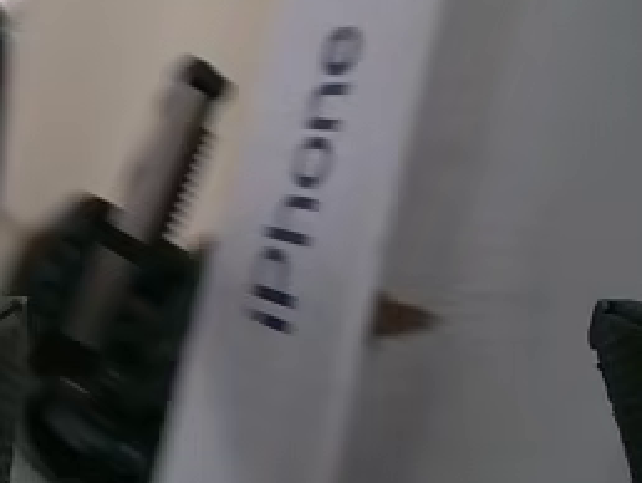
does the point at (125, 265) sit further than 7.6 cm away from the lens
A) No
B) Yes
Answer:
B
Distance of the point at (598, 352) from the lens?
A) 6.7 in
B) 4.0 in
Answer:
B
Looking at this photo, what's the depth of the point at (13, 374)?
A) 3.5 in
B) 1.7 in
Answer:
A
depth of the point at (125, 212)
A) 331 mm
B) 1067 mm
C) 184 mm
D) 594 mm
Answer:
C
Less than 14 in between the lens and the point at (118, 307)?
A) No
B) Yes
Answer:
B
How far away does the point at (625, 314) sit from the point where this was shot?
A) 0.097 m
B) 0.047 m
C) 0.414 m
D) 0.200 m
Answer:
A
